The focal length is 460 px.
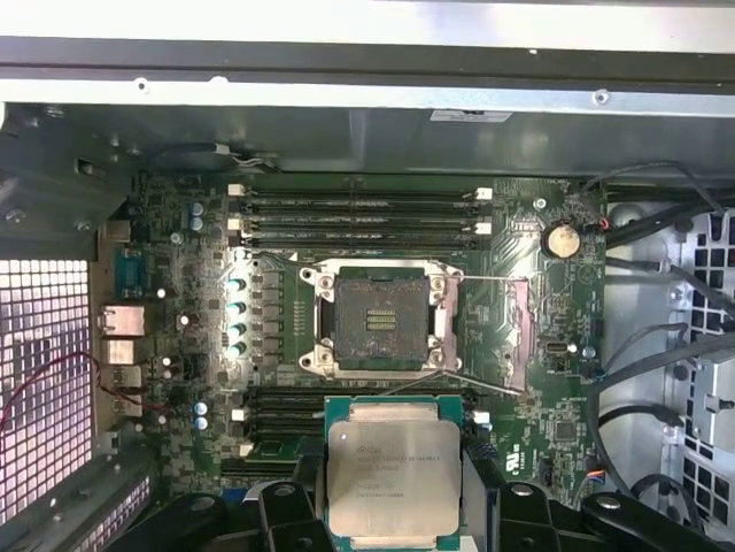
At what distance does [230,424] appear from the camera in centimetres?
28.7

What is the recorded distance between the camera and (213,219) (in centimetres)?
28.6

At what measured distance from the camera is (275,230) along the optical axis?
0.935ft

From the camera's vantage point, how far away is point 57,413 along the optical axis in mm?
224

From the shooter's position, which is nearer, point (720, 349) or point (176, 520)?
point (176, 520)

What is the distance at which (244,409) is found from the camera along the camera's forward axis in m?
0.274

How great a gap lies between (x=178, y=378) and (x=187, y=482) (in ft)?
0.225

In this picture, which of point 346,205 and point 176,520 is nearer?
point 176,520

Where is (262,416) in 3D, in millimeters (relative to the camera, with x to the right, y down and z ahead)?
(-67, 86, 289)

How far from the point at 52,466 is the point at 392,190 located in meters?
0.234

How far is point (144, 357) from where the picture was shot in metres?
0.275

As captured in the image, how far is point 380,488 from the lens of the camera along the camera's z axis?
0.142 metres

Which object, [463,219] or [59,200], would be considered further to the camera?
[463,219]

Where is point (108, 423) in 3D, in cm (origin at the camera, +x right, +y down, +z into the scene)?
(-15.4, 8.4, 26.7)

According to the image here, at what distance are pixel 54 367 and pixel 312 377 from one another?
14.0 centimetres

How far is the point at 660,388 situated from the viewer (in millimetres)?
310

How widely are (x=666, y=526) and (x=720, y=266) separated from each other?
0.248 m
